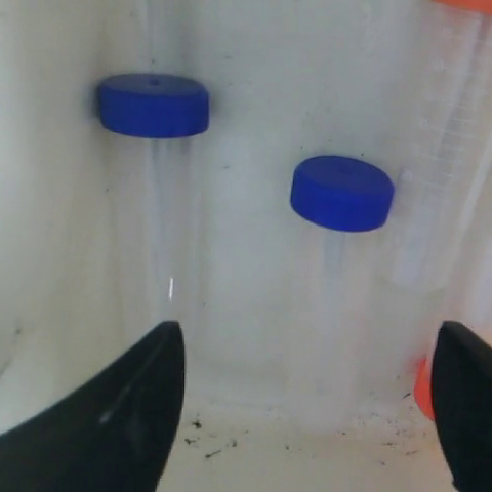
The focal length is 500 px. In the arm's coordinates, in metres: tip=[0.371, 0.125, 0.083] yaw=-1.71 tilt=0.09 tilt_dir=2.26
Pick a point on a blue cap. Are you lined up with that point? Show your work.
Blue cap: pixel (341, 194)
Where the gripper would land: (323, 220)
Error right in the image ≈ 0.005 m
Error up in the image ≈ 0.022 m
Image right, in the arm's axes = (cos(yaw), sin(yaw)) = (cos(-1.71), sin(-1.71)) = (-0.139, -0.990)
Image up, in the arm's axes = (-sin(yaw), cos(yaw)) = (0.990, -0.139)
Move = error right * image right + error up * image up = 0.005 * (-0.139, -0.990) + 0.022 * (0.990, -0.139) = (0.021, -0.008) m
Target = tip + move = (0.371, 0.125) + (0.021, -0.008) = (0.392, 0.117) m
Distance to move = sqrt(0.021^2 + (-0.008)^2) = 0.022 m
Lined up (within 0.02 m)? 0.022 >= 0.02, so no
